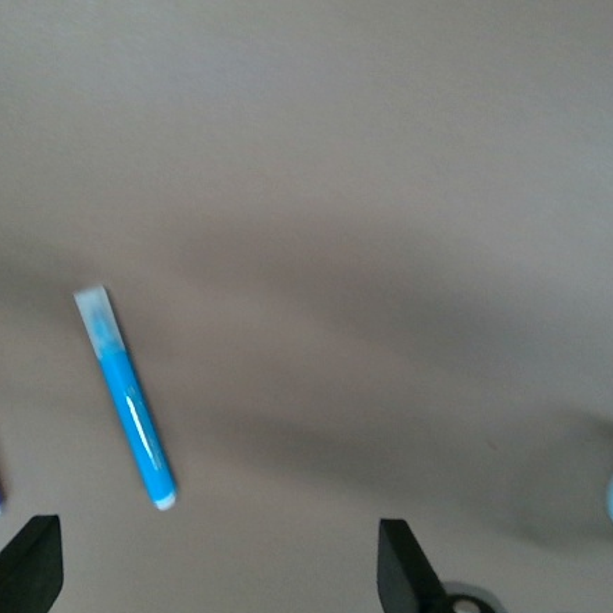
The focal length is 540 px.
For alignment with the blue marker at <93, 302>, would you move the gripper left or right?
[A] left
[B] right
[A] left
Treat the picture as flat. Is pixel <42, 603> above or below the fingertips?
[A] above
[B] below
[B] below
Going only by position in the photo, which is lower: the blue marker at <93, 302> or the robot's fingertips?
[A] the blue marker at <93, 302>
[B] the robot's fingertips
[B] the robot's fingertips
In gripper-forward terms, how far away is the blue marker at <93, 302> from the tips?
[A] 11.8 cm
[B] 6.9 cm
[A] 11.8 cm
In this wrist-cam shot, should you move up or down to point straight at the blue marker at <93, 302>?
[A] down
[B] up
[B] up
